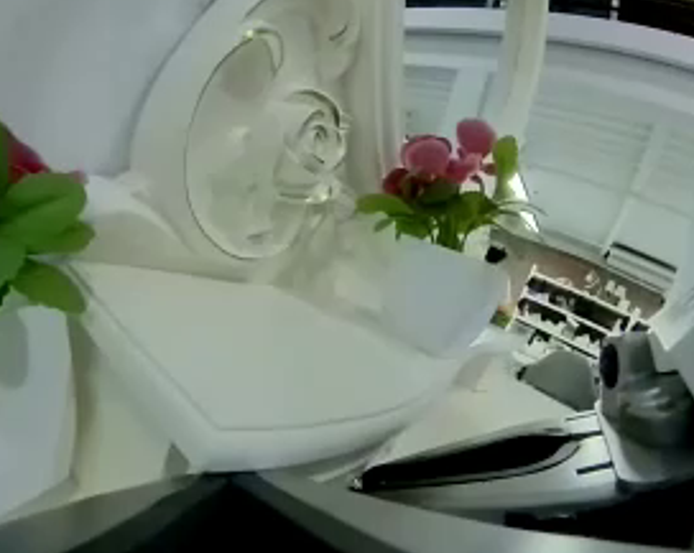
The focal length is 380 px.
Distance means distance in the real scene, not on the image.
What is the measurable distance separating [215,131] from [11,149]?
117mm

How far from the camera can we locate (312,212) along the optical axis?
0.887 ft

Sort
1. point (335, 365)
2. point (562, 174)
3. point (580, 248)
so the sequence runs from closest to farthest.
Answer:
1. point (335, 365)
2. point (562, 174)
3. point (580, 248)

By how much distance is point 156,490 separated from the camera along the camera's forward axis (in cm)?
8.0

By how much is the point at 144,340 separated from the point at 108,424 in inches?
1.55

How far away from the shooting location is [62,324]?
0.11m

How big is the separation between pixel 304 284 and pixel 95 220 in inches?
7.02

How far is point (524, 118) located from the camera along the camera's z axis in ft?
2.11

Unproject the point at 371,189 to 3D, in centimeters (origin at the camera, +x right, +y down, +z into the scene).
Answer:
(2.0, -6.7, 30.3)

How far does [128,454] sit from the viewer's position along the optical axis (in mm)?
108

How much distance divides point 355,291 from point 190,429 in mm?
238

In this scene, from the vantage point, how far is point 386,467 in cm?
17.0

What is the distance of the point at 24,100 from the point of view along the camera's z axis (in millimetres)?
123

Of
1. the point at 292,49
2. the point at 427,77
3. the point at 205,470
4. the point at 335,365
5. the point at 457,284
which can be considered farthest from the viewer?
the point at 427,77

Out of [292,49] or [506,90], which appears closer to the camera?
[292,49]

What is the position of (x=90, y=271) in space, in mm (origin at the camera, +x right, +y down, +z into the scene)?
(-108, -3, 140)

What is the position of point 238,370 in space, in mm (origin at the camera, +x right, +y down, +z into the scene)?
(-37, 33, 128)

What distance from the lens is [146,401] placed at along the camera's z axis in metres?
0.09

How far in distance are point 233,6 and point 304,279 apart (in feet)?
0.64

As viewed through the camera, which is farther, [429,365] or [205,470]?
[429,365]

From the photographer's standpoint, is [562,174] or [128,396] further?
[562,174]

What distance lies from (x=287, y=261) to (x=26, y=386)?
0.20m

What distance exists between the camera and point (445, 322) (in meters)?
0.25
